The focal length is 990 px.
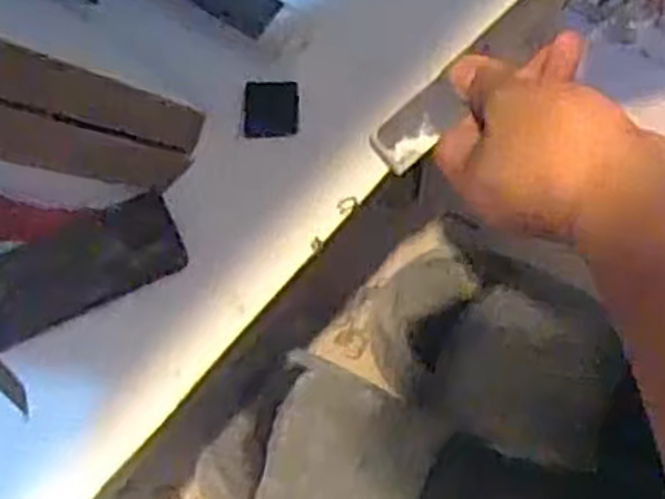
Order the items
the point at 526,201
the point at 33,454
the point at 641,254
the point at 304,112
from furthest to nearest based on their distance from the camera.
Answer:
the point at 304,112
the point at 33,454
the point at 526,201
the point at 641,254

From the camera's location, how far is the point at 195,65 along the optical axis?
513 mm

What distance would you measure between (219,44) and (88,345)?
0.17m

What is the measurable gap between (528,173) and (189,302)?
17.3cm

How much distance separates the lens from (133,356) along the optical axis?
0.46 metres

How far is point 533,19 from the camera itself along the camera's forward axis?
0.46 metres

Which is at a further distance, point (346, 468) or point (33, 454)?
point (346, 468)

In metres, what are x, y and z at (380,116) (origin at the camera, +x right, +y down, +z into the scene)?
(0.024, -0.066, 0.493)

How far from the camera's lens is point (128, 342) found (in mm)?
465

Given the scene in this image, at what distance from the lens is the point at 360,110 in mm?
498

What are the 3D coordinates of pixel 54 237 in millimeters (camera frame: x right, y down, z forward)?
(-129, -6, 476)

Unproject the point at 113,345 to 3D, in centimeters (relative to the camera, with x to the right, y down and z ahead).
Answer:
(-10.0, 4.4, 46.5)

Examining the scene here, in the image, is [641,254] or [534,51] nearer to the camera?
[641,254]

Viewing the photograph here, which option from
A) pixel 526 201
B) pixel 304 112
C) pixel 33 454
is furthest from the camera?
pixel 304 112

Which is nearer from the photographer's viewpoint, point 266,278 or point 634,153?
point 634,153

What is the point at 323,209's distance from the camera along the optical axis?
1.585 feet

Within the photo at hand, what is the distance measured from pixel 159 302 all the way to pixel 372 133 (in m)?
0.13

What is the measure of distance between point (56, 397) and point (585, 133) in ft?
0.85

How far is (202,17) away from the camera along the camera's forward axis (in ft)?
1.69

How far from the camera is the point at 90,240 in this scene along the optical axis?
471 millimetres

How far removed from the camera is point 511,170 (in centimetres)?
40.6

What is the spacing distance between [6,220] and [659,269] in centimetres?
30.1
